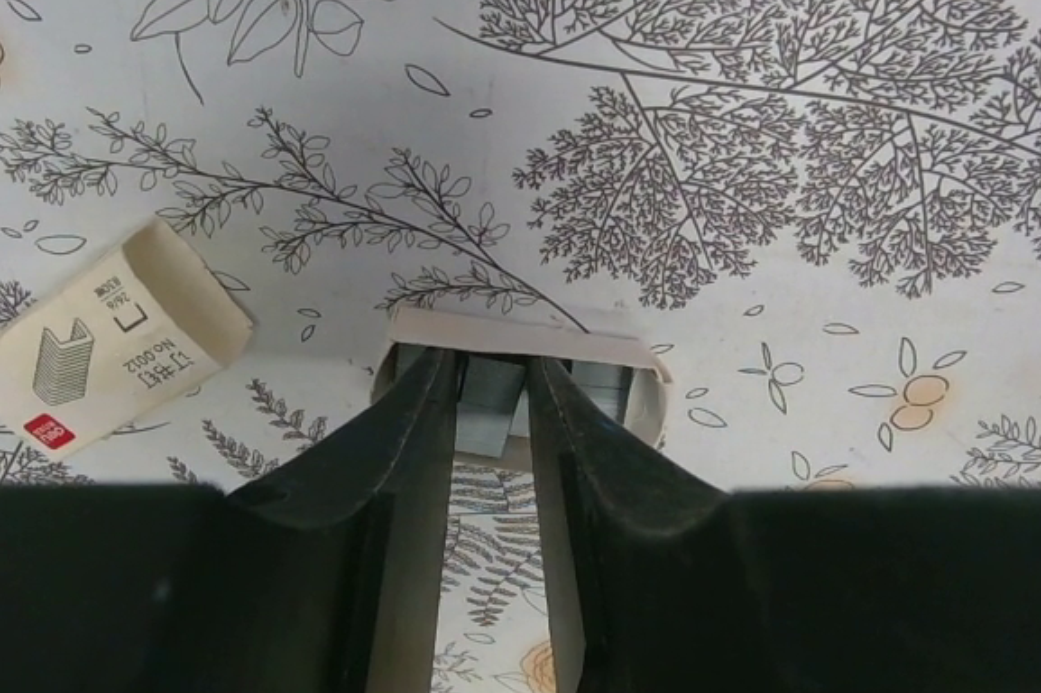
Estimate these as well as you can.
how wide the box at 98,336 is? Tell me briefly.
Best guess: 30 mm.
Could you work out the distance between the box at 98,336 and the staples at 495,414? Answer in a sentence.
I get 84 mm.
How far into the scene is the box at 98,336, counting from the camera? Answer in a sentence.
It's 137 mm away.
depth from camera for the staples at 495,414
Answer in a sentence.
That's 164 mm.
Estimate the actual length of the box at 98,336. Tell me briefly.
About 55 mm, I think.
